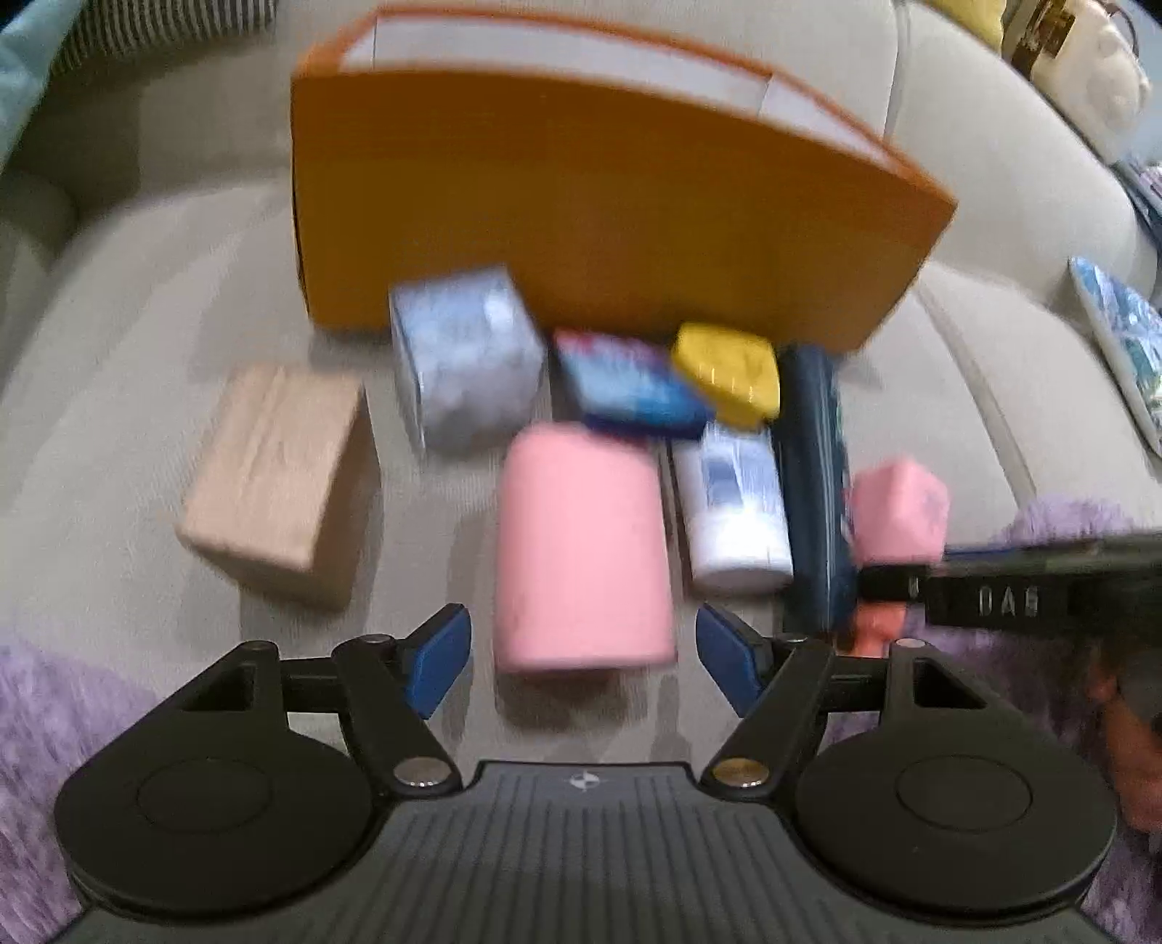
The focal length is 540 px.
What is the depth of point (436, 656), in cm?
10.4
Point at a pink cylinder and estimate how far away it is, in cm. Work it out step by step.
Location: (581, 551)
Edge pixels: (498, 550), (667, 541)
Size in pixels = sqrt((667 - 498)**2 + (550 - 541)**2) = 169 px
Actual size ~ 5.1 cm
Depth = focal length * actual size / size in pixels = 540 * 5.1 / 169 = 16.3 cm
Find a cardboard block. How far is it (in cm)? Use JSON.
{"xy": [271, 473], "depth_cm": 12.0}
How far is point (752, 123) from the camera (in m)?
0.148
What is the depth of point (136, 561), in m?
0.144
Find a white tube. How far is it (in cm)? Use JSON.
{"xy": [734, 508], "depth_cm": 17.7}
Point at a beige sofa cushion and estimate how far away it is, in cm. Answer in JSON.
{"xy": [146, 378], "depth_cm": 17.9}
